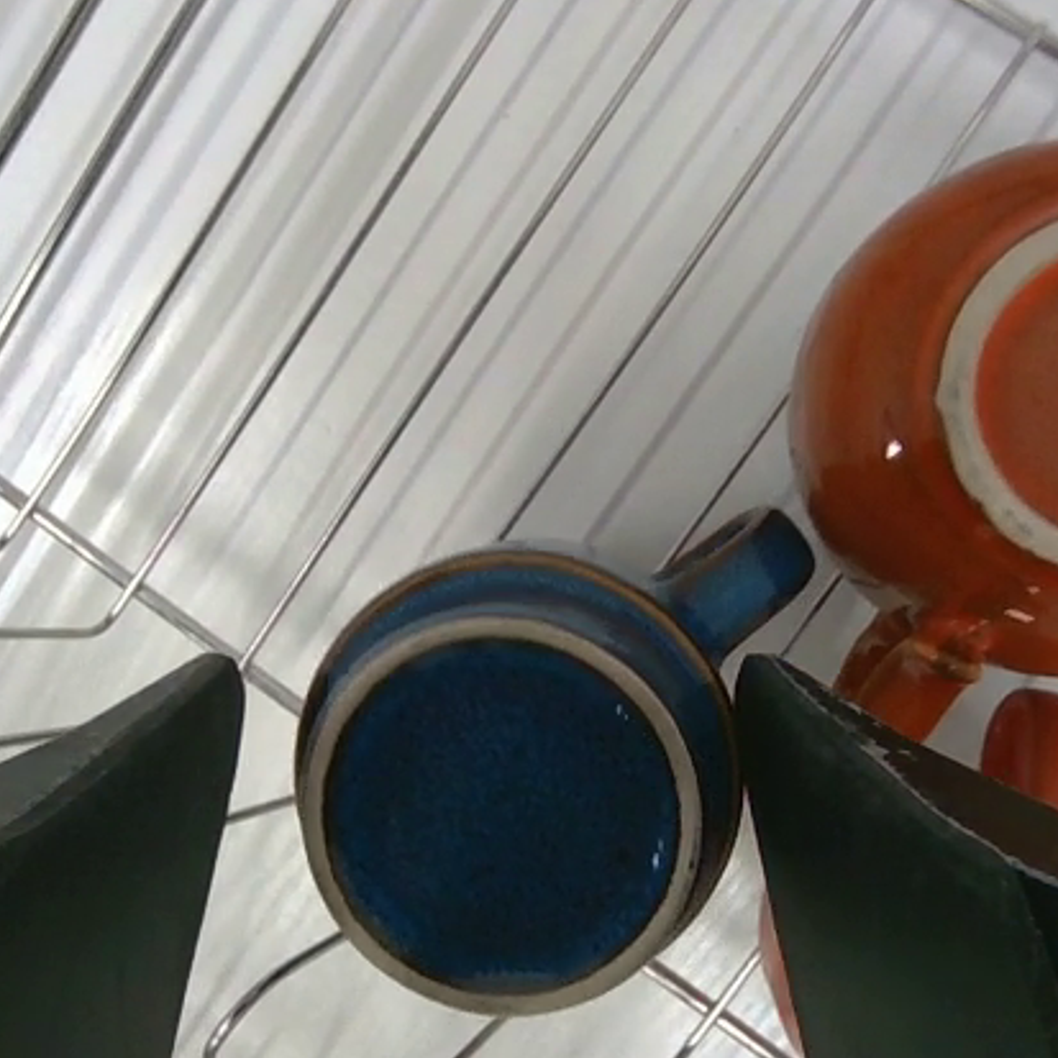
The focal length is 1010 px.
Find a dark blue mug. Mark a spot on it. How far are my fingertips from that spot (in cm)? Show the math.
Where the fingertips would meet: pixel (486, 675), depth ≈ 14.9 cm
Dark blue mug: pixel (521, 767), depth ≈ 11.7 cm
Ahead = object depth - fingertip depth = 11.7 - 14.9 = -3.2 cm
Right of the fingertips ≈ 0.5 cm
Down from the fingertips ≈ 0.6 cm
Straight-line distance = √(ahead² + right² + down²) = √((-3.2)² + 0.5² + 0.6²) = 3.3 cm
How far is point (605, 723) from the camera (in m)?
0.12
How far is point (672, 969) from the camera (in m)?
0.23
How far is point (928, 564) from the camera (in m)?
0.14
